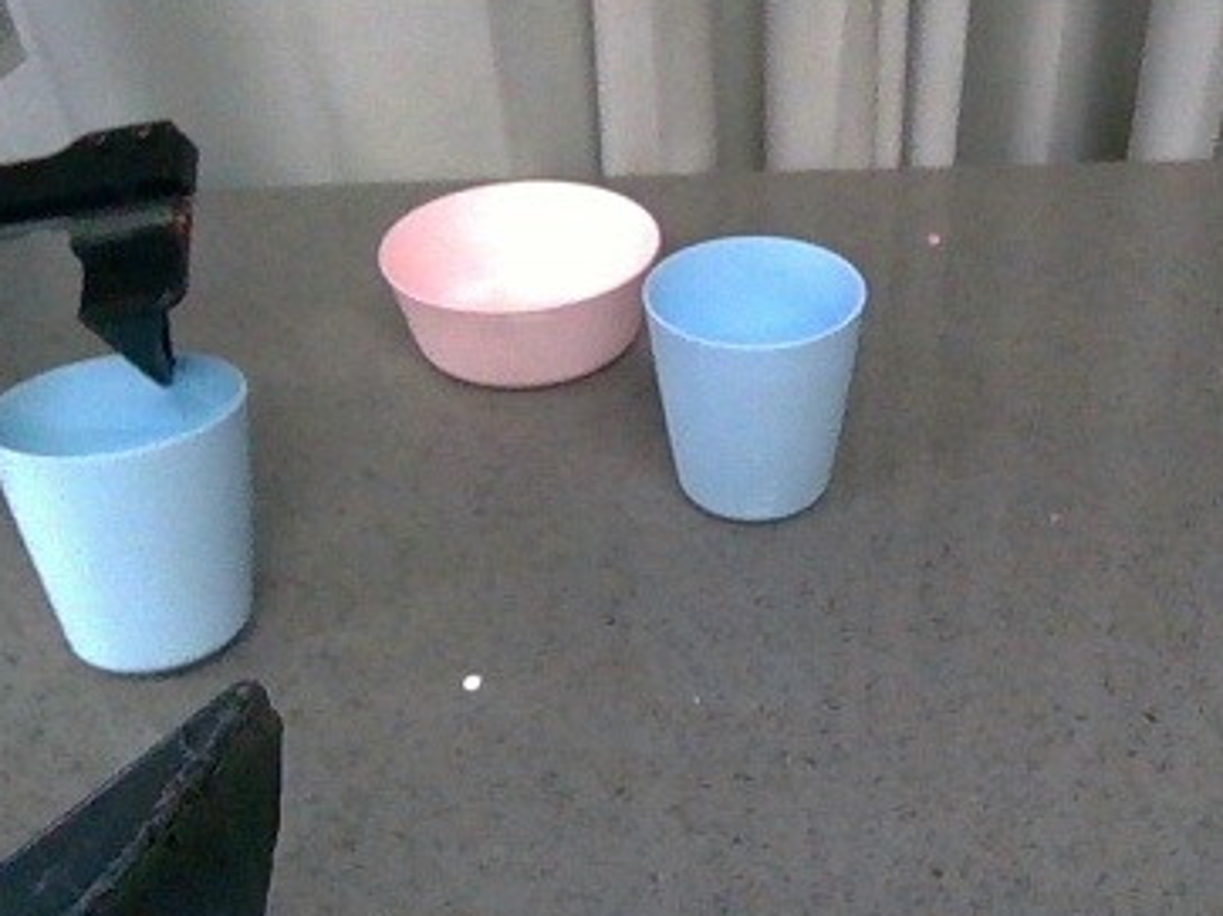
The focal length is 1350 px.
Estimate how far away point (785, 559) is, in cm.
47.2
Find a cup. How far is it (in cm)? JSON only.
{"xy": [123, 471], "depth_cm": 37.1}
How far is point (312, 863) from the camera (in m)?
0.365
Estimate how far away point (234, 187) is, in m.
0.741
